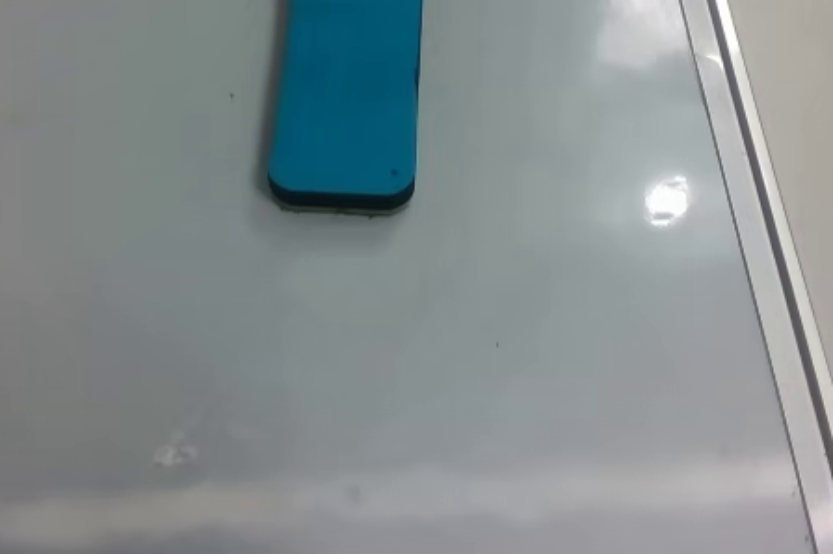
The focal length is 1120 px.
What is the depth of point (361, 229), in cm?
38.4
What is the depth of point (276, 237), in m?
0.382
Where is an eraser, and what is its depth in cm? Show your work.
Location: (344, 75)
Opposite edges: (279, 70), (418, 76)
Size in pixels = √((418 − 279)² + (76 − 70)²) = 139 px
Physical size ≈ 5.0 cm
Distance = focal length × physical size ÷ size in pixels = 1120 × 5.0 ÷ 139 = 40.3 cm
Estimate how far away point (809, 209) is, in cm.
38.7
